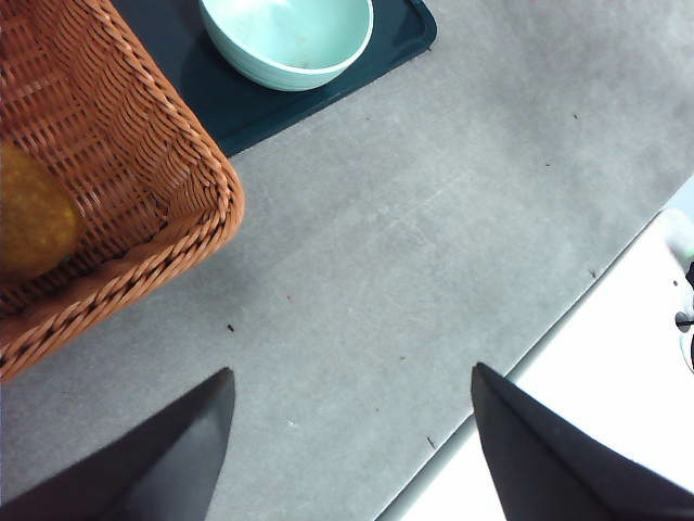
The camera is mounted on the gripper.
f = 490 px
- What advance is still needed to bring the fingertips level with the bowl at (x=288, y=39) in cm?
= 31.5
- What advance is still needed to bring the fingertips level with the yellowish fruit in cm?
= 12.4
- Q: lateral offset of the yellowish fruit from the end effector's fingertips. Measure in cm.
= left: 15.6
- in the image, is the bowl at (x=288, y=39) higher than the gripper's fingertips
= yes
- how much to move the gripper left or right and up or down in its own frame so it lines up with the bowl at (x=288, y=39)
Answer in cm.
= left: 5.2 / up: 9.8
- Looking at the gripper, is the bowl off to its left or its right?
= left
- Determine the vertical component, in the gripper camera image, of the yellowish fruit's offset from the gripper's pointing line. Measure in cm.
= up: 0.7
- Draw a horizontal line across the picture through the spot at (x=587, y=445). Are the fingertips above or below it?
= above
